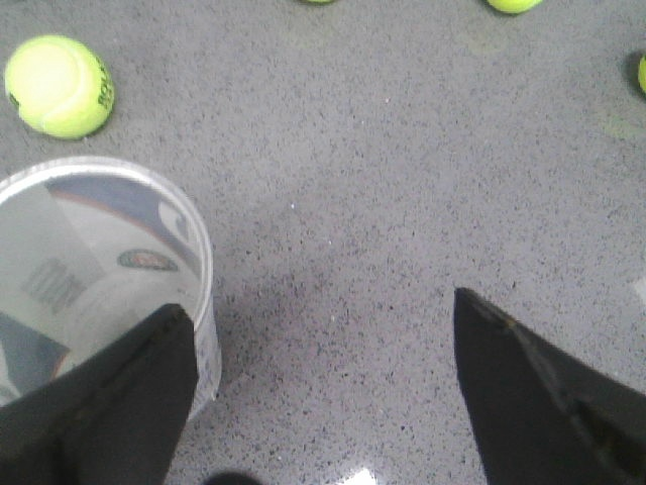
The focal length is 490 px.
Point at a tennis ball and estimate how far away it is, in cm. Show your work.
Location: (59, 88)
Edge pixels: (28, 123), (89, 50)
Apparent size = √((89 − 28)² + (123 − 50)²) = 95 px
Physical size ≈ 6.4 cm
Depth = focal length × physical size / apparent size = 490 × 6.4 / 95 = 33.0 cm
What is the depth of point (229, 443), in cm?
31.8
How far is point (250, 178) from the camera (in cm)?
39.3
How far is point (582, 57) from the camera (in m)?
0.518
